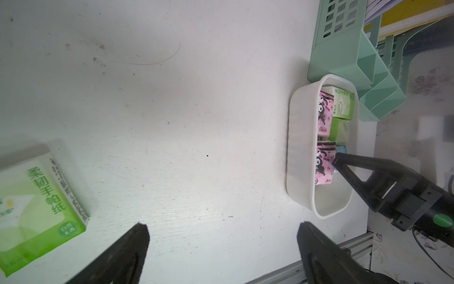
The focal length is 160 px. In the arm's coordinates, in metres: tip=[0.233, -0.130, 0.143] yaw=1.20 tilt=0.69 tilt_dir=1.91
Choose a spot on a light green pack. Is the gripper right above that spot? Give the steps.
Light green pack: at (43, 217)
Where the gripper would land: (170, 177)
Offset right in the picture ≈ -0.108 m
Offset up in the picture ≈ -0.010 m
Picture right, in the arm's axes = (cos(yaw), sin(yaw)) = (cos(1.20), sin(1.20)) = (0.362, 0.932)
Picture up, in the arm's axes = (-sin(yaw), cos(yaw)) = (-0.932, 0.362)
Move = offset right * picture right + offset up * picture up = -0.108 * (0.362, 0.932) + (-0.010) * (-0.932, 0.362) = (-0.030, -0.104) m
New position = tip + move = (0.233, -0.130) + (-0.030, -0.104) = (0.203, -0.234) m
Length of the move = sqrt((-0.030)^2 + (-0.104)^2) = 0.108 m
Lined up (within 0.02 m)? 0.108 >= 0.02, so no
